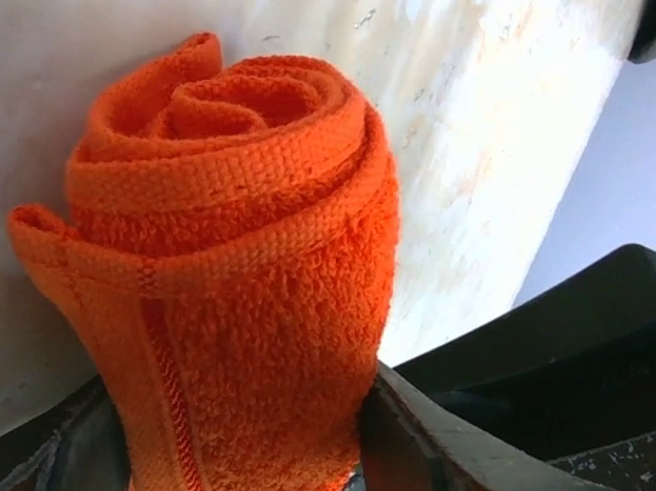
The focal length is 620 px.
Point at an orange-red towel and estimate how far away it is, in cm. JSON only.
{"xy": [213, 277], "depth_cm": 9.1}
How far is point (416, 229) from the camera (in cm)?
29.4
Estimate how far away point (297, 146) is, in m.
0.090
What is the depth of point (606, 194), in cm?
71.0
